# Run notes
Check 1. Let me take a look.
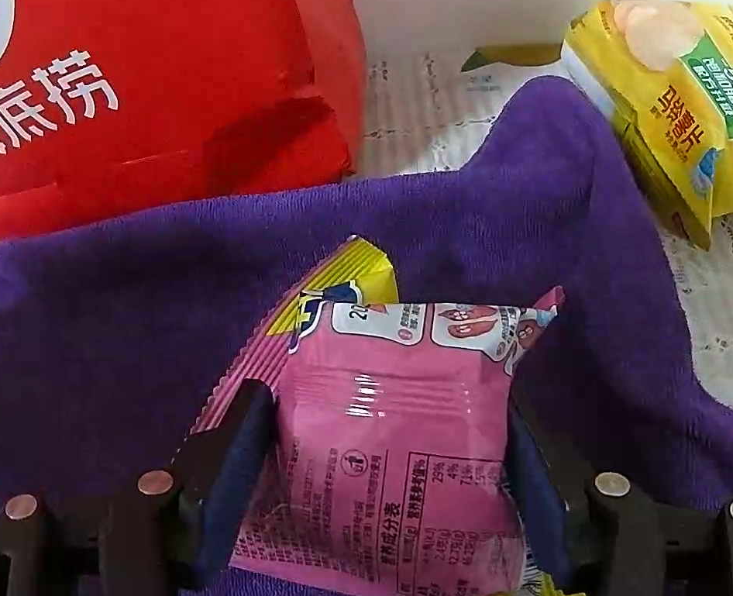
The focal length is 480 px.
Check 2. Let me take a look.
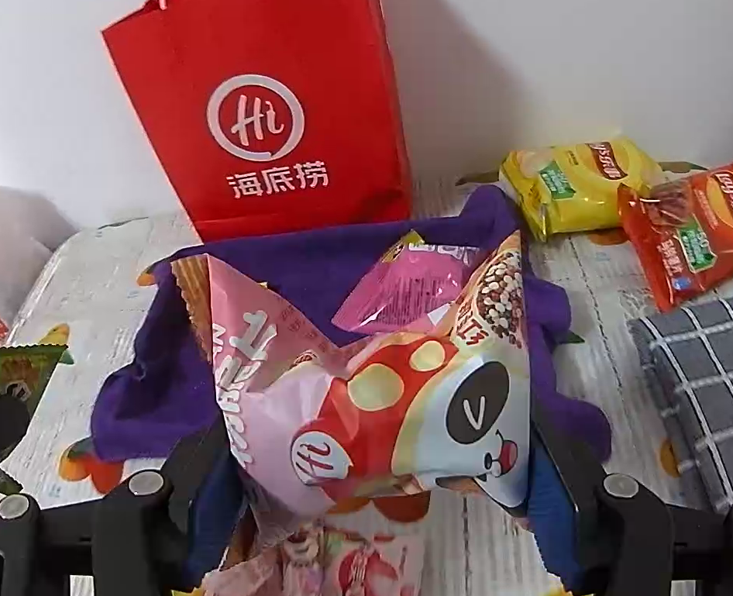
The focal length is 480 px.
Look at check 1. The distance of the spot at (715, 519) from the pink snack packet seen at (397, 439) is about 6.5 centimetres.
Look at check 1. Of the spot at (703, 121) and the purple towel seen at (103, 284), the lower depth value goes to the spot at (703, 121).
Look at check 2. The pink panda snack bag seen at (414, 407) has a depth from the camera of 7.7 centimetres.
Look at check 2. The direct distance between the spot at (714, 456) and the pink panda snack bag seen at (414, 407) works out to 27.0 centimetres.
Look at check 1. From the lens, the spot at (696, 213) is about 13.0 centimetres away.
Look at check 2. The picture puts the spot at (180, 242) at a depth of 53.9 centimetres.
